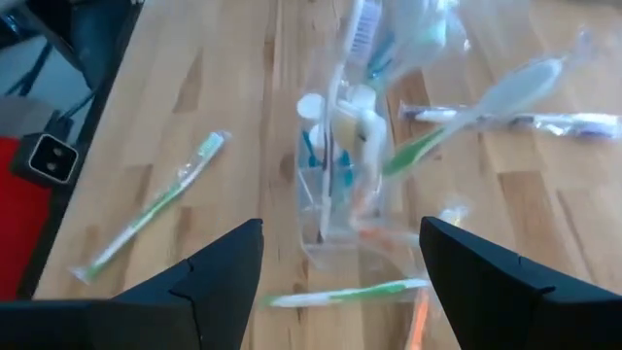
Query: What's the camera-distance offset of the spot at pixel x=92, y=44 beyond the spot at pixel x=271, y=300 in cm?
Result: 63.9
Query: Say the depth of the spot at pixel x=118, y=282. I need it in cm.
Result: 29.1
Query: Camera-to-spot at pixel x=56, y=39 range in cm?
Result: 100.2
